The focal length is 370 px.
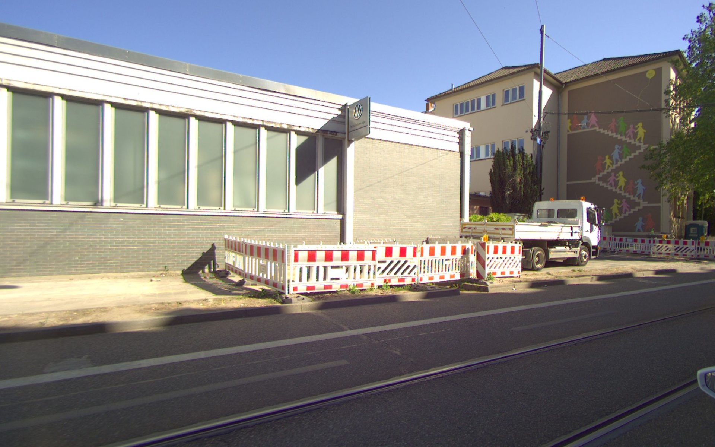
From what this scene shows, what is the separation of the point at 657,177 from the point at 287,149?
24986mm

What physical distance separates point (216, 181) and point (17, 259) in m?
4.98

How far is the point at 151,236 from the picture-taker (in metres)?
10.2

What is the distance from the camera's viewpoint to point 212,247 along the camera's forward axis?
1110cm

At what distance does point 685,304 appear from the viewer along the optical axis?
732 centimetres

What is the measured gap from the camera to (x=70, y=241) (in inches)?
368

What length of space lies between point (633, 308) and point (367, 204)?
877 cm

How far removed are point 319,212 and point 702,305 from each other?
10.1 meters

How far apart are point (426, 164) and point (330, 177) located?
440cm

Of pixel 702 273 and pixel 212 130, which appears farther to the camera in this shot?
pixel 702 273

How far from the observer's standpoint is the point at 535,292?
859cm

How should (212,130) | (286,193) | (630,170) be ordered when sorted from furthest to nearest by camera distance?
(630,170) → (286,193) → (212,130)

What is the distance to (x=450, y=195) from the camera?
52.3ft

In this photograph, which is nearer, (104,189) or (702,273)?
(104,189)

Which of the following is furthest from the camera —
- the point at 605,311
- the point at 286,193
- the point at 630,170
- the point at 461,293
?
the point at 630,170

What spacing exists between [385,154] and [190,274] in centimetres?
801

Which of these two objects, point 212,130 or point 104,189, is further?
point 212,130

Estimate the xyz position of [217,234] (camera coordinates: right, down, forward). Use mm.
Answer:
(-4337, 255, 11140)

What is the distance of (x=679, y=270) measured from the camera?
13391mm

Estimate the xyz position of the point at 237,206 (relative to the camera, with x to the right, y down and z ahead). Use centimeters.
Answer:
(-385, -59, 1146)

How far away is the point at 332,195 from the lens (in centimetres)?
1321

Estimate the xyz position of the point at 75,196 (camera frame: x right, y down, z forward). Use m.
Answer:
(-7.38, -0.73, 9.49)

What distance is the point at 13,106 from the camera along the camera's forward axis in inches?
351
